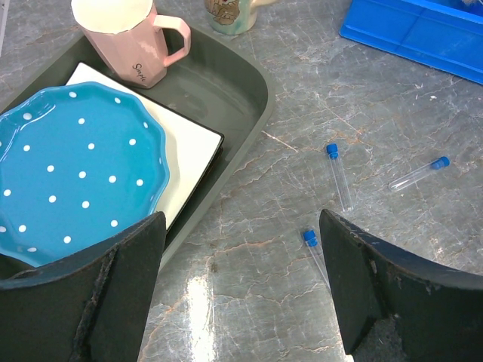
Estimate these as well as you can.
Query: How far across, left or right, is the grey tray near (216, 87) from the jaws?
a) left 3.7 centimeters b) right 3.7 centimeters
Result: a
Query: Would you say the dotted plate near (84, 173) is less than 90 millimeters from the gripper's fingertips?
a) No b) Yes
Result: a
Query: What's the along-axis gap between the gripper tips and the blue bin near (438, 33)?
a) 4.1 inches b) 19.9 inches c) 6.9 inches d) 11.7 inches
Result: d
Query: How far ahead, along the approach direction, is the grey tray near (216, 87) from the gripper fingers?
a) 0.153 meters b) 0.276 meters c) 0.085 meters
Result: b
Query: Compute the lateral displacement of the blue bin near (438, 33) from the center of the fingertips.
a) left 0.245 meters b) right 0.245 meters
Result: b
